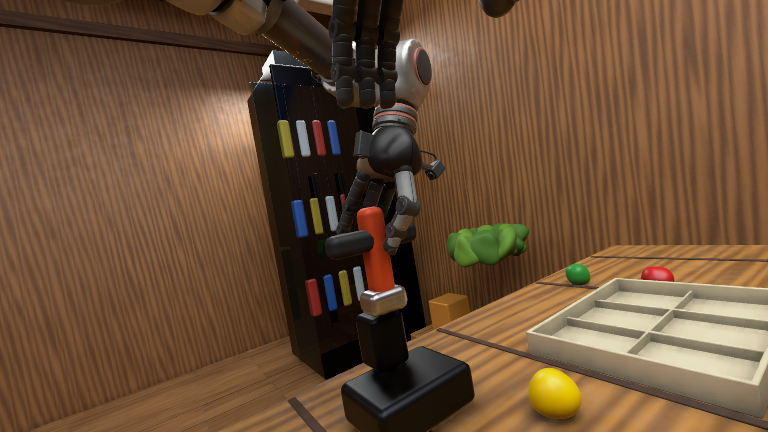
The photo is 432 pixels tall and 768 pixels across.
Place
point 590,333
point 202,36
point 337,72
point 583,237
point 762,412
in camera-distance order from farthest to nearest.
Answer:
point 202,36 → point 583,237 → point 590,333 → point 762,412 → point 337,72

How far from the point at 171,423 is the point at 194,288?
1.124 meters

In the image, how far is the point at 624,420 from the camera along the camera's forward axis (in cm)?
34.4

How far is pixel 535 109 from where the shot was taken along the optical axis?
75.54 inches

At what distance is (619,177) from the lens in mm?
1631

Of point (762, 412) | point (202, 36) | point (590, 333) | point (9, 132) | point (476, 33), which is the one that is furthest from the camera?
point (202, 36)

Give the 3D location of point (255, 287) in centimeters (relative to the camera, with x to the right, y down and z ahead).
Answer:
(-123.8, 68.9, 323.4)

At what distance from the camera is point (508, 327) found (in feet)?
2.032

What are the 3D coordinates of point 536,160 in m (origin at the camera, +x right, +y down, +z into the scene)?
(0.890, -0.324, 1.960)

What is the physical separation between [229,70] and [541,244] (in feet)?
10.375

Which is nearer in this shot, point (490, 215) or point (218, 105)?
point (490, 215)

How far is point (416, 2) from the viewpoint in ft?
8.334

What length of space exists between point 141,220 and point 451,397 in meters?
3.172

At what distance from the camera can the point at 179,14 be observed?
10.004ft

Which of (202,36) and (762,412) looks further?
(202,36)

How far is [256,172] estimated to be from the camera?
3322 mm

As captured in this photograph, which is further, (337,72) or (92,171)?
(92,171)

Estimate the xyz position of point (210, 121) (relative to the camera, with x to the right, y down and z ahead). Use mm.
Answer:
(-1615, -880, 3125)

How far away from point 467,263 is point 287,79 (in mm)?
1719

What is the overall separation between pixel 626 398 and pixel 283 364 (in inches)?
108.56

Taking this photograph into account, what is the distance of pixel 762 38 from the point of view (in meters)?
1.203

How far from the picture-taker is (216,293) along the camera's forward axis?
9.986ft

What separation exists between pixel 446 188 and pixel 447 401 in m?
2.272
